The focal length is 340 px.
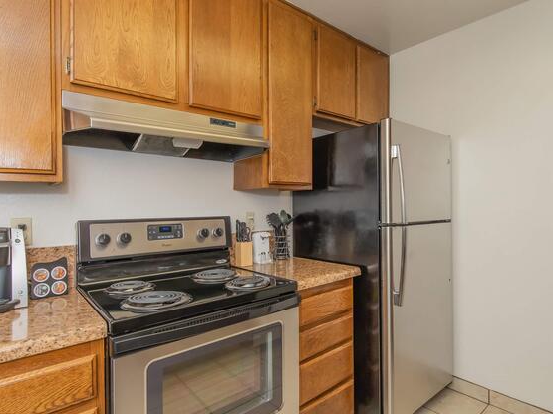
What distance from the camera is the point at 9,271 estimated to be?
1153 mm

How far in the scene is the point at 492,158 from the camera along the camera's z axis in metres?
2.16

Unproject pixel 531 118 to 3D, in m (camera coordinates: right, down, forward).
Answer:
(1.47, -0.51, 2.02)

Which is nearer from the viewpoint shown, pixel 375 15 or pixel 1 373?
pixel 1 373

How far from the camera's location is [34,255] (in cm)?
131

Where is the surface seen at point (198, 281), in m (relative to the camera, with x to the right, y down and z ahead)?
(-0.35, 0.34, 1.50)

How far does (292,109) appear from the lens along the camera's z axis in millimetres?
1892

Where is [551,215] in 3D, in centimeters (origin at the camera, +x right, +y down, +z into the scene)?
(152, 5, 195)

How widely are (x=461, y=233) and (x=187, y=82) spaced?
1.95m

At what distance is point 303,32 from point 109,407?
2004 millimetres

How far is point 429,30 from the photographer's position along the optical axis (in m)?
2.30

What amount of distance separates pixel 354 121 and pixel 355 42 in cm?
55

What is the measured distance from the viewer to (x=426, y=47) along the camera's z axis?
8.03ft

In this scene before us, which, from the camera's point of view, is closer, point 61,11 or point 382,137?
point 61,11

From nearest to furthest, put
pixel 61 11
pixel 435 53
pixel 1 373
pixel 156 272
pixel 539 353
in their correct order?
1. pixel 1 373
2. pixel 61 11
3. pixel 156 272
4. pixel 539 353
5. pixel 435 53

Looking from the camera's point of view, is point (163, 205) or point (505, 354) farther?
point (505, 354)

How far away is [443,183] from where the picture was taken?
86.4 inches

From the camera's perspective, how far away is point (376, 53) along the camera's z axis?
2.53 m

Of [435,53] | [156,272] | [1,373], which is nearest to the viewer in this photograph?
[1,373]

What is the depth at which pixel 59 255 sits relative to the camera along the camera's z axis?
1.37 meters

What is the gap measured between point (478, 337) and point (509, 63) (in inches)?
67.6

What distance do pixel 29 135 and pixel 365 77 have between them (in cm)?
209

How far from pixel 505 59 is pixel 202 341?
2.35 meters
